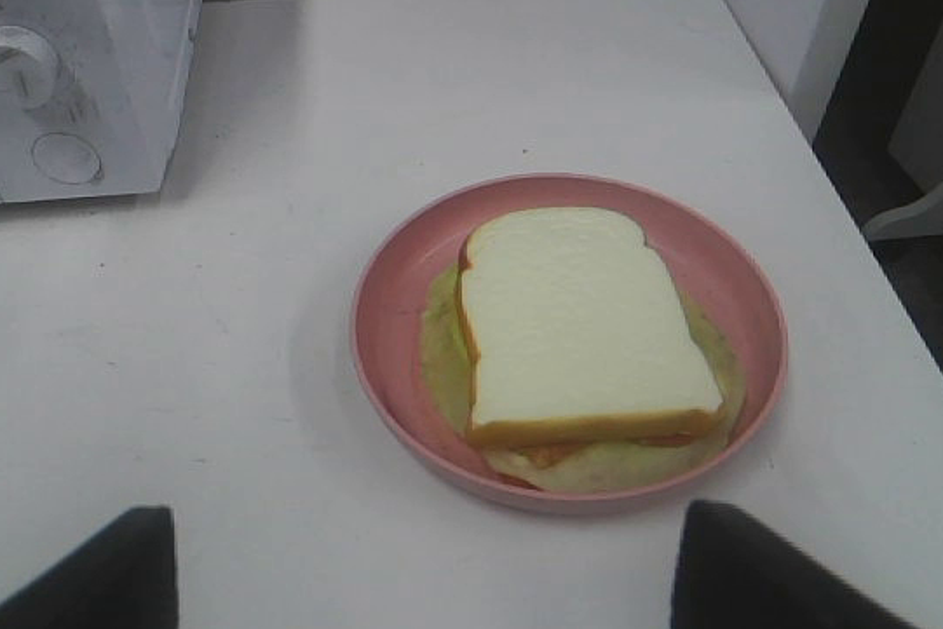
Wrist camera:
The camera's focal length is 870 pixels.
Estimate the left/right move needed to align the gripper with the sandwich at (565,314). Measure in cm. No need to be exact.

Roughly 7cm right for the sandwich at (565,314).

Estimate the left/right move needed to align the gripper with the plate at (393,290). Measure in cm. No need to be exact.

Roughly 1cm left for the plate at (393,290).

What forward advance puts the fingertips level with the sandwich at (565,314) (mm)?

Still 273mm.

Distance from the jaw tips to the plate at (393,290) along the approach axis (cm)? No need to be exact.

About 34cm, forward only.

